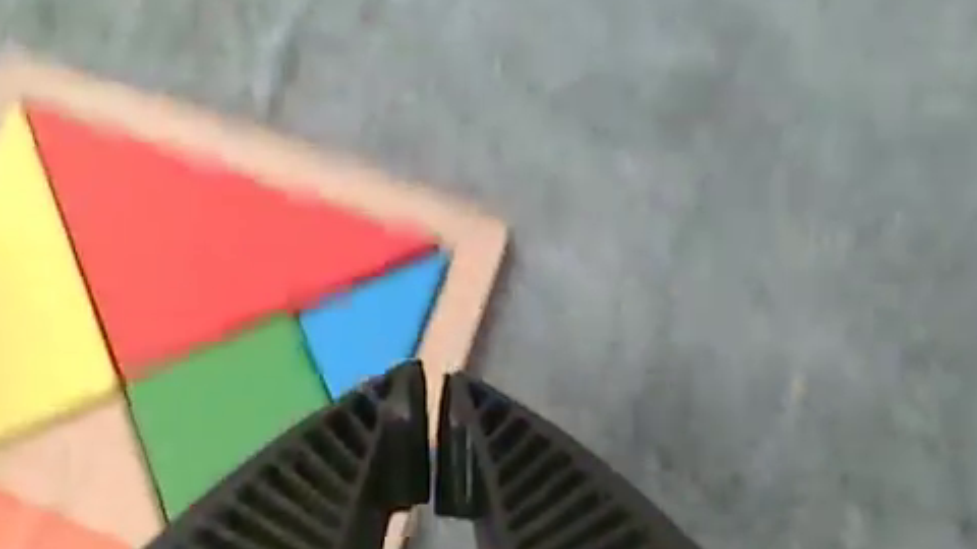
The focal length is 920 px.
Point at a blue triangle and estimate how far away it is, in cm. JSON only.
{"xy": [371, 326], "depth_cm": 18.9}
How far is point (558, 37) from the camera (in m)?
0.232
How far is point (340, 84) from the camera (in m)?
0.222
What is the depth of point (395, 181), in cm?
21.3
